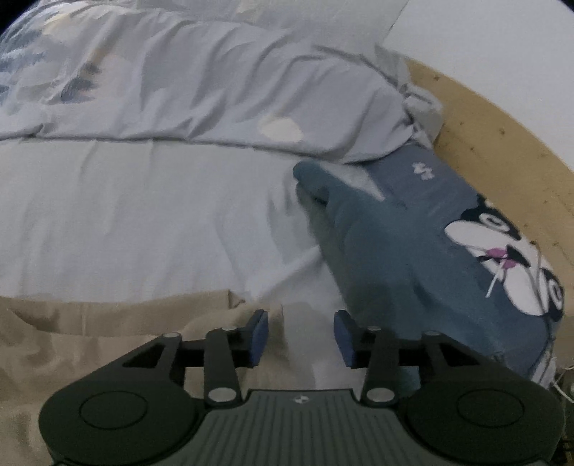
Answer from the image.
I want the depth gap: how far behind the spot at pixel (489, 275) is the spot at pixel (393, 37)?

553 mm

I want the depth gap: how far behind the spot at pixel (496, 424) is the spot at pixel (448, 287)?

268 mm

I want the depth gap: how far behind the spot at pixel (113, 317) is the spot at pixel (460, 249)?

270 mm

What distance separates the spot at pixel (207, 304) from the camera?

192 mm

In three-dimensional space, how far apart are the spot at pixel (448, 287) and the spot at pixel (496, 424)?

307 mm

